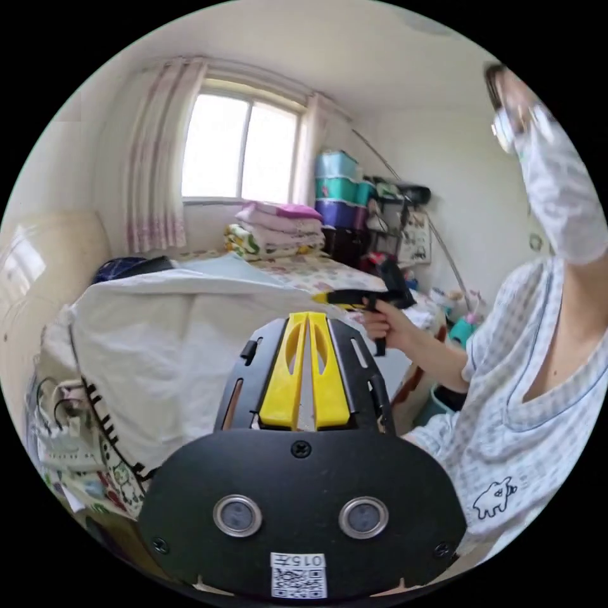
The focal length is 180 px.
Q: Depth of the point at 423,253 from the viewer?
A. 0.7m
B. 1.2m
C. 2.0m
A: C
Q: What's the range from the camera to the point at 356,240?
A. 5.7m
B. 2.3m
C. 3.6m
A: B
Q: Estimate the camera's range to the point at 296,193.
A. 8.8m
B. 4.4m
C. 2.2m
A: C
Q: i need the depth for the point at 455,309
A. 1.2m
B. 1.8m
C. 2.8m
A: B
